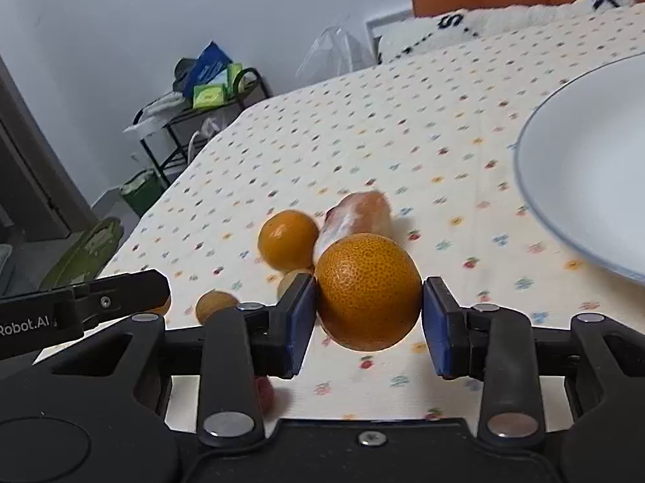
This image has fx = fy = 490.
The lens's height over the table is 17 cm.
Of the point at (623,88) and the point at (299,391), the point at (623,88) is higher.
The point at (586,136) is 2 cm above the table.
